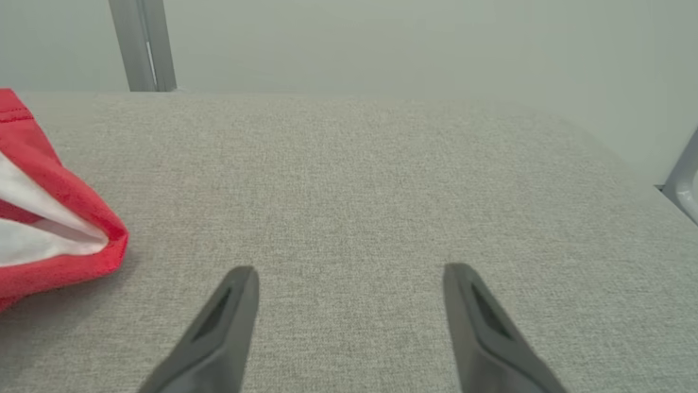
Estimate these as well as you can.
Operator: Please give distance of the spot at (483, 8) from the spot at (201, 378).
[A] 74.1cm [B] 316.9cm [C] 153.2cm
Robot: [A] 74.1cm
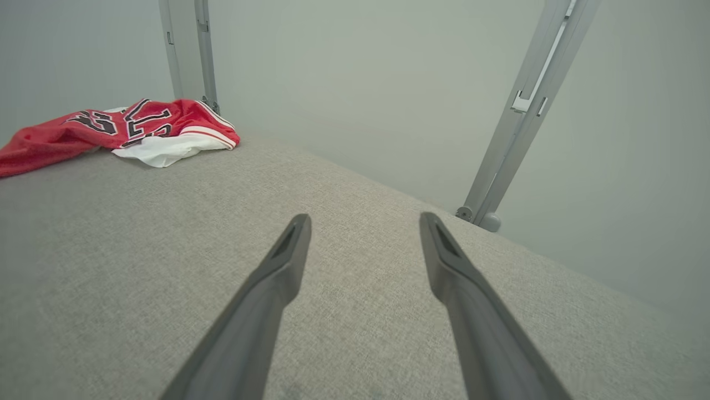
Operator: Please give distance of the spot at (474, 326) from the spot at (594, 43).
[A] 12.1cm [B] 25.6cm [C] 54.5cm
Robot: [C] 54.5cm
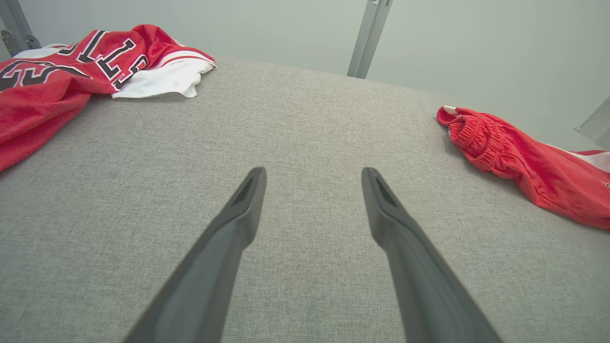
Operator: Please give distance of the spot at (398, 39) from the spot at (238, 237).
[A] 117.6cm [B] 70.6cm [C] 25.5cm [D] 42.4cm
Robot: [B] 70.6cm
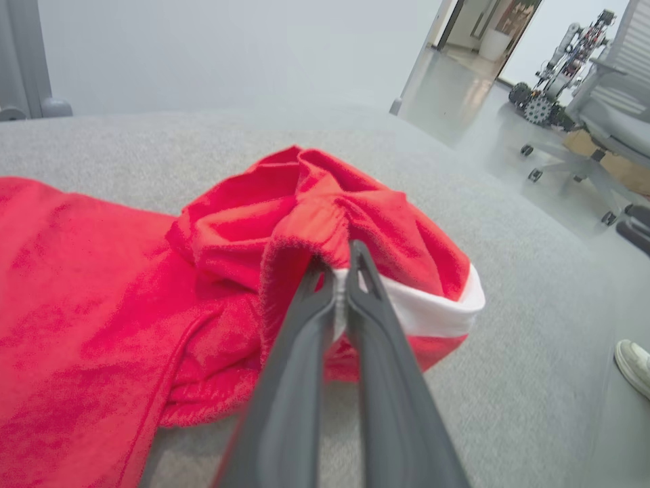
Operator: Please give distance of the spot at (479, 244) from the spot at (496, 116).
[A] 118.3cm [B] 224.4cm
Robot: [B] 224.4cm
